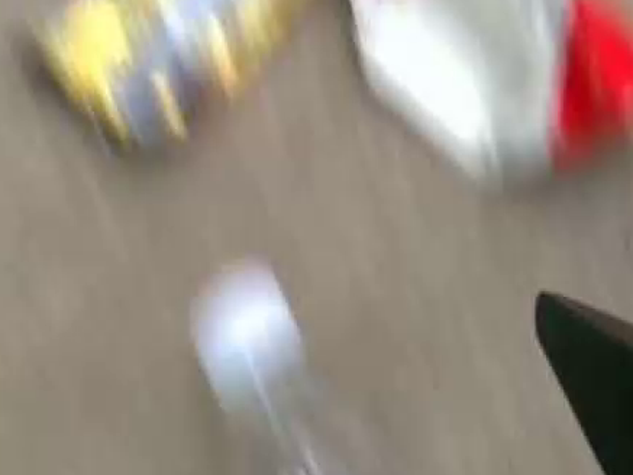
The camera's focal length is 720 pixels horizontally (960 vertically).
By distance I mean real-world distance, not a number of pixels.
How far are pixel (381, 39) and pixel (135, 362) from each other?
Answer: 13.8 cm
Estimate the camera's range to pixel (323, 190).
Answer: 26.5 cm
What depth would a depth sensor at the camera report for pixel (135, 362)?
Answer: 22.8 cm
